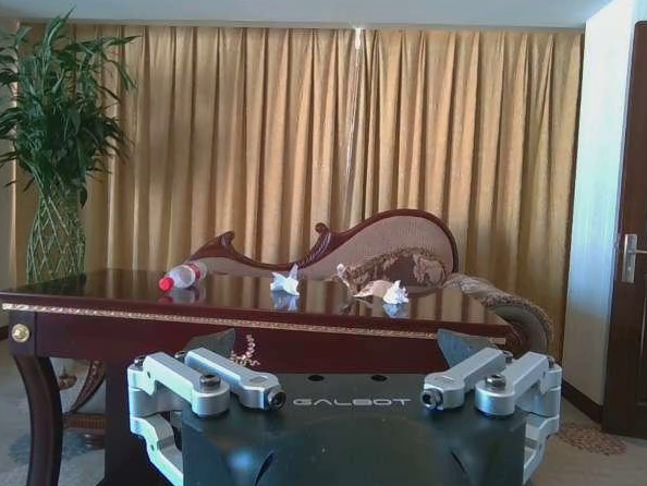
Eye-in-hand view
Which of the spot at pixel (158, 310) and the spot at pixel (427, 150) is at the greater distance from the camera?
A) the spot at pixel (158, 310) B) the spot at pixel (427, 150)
B)
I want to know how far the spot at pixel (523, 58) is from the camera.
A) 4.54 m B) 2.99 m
B)
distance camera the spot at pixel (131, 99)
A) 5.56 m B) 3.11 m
B)
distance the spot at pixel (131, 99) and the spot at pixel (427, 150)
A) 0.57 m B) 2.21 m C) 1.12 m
B)
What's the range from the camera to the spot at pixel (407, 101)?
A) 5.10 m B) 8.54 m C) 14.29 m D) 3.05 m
D)
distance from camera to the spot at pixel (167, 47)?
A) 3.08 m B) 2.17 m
A)
